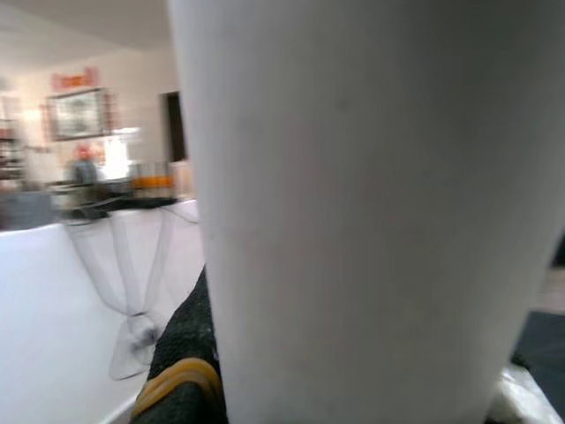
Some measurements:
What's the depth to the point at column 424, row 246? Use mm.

53 mm

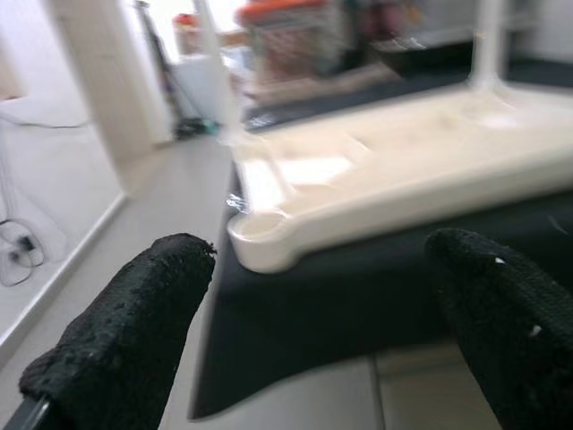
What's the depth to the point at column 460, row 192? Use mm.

301 mm

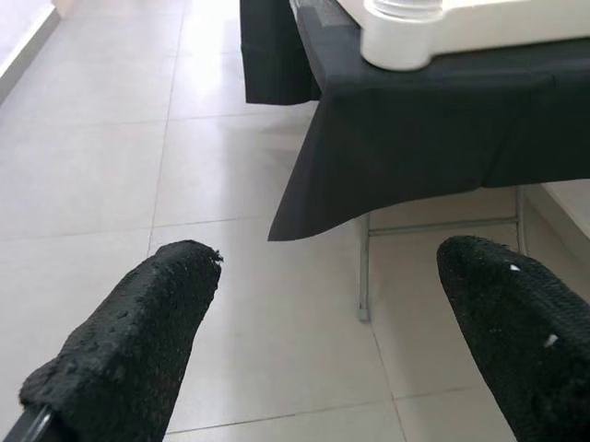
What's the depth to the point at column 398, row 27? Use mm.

308 mm

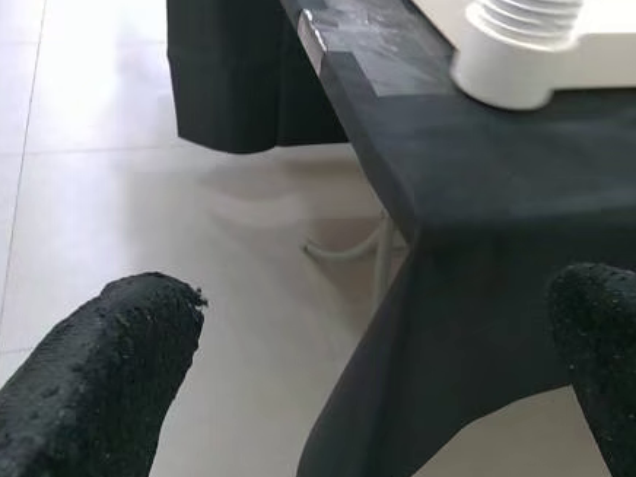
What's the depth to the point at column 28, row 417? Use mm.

61 mm

